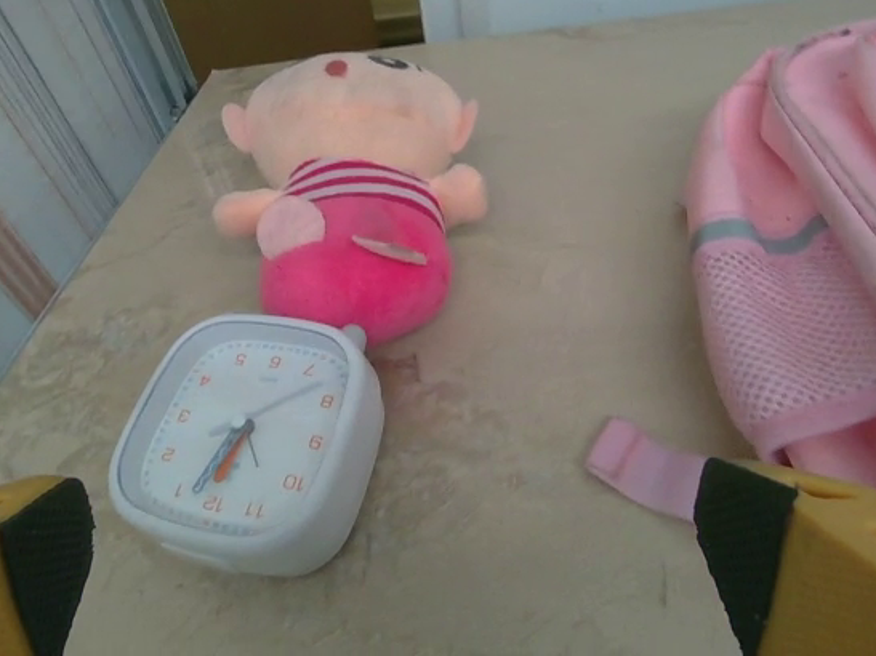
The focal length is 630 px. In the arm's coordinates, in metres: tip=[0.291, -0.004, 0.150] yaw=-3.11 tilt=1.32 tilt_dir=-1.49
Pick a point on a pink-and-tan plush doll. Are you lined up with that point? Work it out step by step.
Pink-and-tan plush doll: at (351, 216)
Spot straight below the gripper: below the picture
Offset right in the picture ≈ -0.032 m
Offset up in the picture ≈ 0.169 m
Picture right, in the arm's axes = (cos(yaw), sin(yaw)) = (cos(-3.11), sin(-3.11)) = (-1.000, -0.032)
Picture up, in the arm's axes = (-sin(yaw), cos(yaw)) = (0.032, -1.000)
Move = offset right × picture right + offset up × picture up = -0.032 × (-1.000, -0.032) + 0.169 × (0.032, -1.000) = (0.037, -0.168) m
Target = tip + move = (0.291, -0.004) + (0.037, -0.168) = (0.328, -0.172) m
Length of the move = √(0.037² + (-0.168)²) = 0.172 m
Lined up (within 0.02 m)? 0.172 ≥ 0.02, so no
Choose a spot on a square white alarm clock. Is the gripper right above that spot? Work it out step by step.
Square white alarm clock: at (244, 440)
Spot straight below the gripper: below the picture
Offset right in the picture ≈ -0.074 m
Offset up in the picture ≈ 0.084 m
Picture right, in the arm's axes = (cos(yaw), sin(yaw)) = (cos(-3.11), sin(-3.11)) = (-1.000, -0.032)
Picture up, in the arm's axes = (-sin(yaw), cos(yaw)) = (0.032, -1.000)
Move = offset right × picture right + offset up × picture up = -0.074 × (-1.000, -0.032) + 0.084 × (0.032, -1.000) = (0.077, -0.082) m
Target = tip + move = (0.291, -0.004) + (0.077, -0.082) = (0.368, -0.086) m
Length of the move = √(0.077² + (-0.082)²) = 0.112 m
Lined up (within 0.02 m)? 0.112 ≥ 0.02, so no
